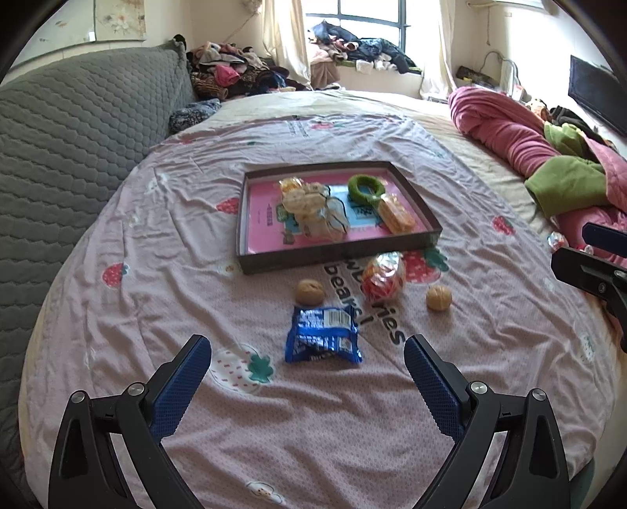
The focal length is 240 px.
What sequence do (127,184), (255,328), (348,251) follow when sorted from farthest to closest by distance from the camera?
1. (127,184)
2. (348,251)
3. (255,328)

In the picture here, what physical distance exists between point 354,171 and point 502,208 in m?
0.36

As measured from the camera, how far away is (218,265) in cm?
33.4

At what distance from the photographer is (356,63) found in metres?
1.98

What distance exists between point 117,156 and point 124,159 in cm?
3.9

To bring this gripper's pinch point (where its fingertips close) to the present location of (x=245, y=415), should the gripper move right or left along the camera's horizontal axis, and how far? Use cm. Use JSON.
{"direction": "left", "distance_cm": 6.3}

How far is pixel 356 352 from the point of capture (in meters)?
0.24

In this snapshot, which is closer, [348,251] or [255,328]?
[255,328]

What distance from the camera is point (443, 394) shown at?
70mm

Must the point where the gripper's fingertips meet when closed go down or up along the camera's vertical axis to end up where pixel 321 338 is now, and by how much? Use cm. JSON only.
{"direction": "down", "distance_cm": 3.5}

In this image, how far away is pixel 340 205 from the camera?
14.11 inches

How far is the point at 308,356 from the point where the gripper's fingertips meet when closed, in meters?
0.12

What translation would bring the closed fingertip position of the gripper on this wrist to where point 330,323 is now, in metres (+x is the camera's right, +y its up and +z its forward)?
(0.020, -0.022, 0.116)

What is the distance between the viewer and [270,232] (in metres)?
0.37

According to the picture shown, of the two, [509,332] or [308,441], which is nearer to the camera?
[308,441]

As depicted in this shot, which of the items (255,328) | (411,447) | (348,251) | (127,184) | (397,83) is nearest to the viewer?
(411,447)

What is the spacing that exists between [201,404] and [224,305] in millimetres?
127

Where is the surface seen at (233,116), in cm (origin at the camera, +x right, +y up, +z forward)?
(-36.0, 70.7, 92.9)

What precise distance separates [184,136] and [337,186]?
0.65 meters

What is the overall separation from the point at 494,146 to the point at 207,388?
1072 millimetres

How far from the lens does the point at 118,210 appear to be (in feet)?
1.36

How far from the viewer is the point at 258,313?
0.924 ft

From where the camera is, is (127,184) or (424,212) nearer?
(424,212)

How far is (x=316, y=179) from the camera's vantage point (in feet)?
1.54

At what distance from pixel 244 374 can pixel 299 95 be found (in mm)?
1545

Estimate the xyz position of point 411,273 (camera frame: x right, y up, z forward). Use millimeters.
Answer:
(137, -7, 313)

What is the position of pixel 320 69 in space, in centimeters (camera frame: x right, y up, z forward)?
(10.3, 214.1, 195.0)
